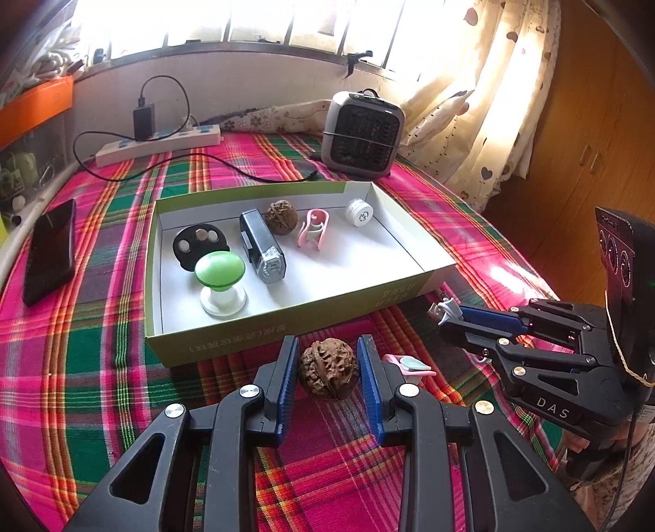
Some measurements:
Counting objects from the left edge of the photo, would the white cap at (x=359, y=212) be counted before the green knob?
Answer:
no
With 12 o'clock as straight ahead, which is closer to the direction of the green knob for a viewer in front of the camera looking back at it: 3 o'clock or 9 o'clock?
Answer:
3 o'clock
